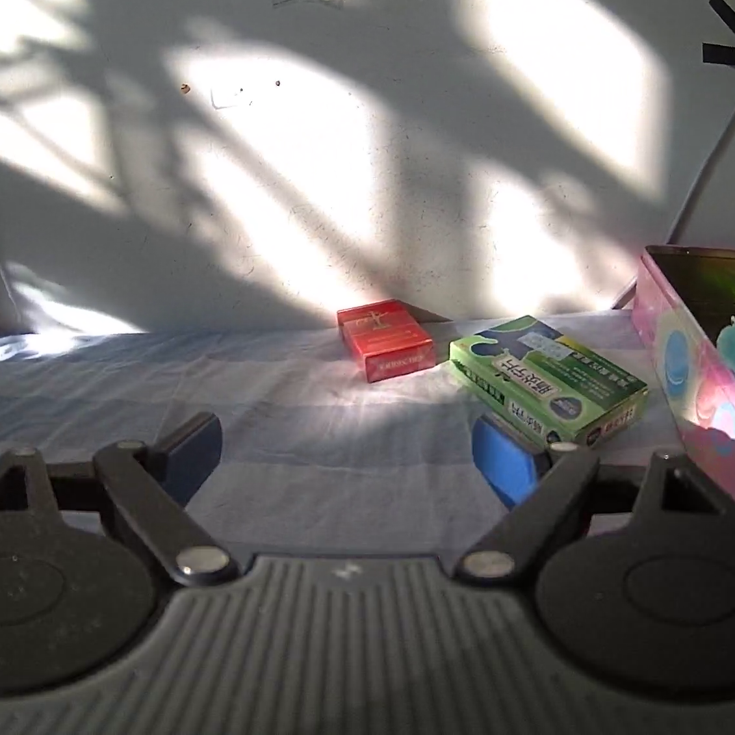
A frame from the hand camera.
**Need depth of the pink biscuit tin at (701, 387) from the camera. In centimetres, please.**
22.9cm.

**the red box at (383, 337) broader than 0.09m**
No.

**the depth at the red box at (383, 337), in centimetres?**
37.1cm.

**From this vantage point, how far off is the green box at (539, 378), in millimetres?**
289mm.

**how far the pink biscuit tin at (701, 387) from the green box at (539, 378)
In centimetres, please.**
10.7cm.

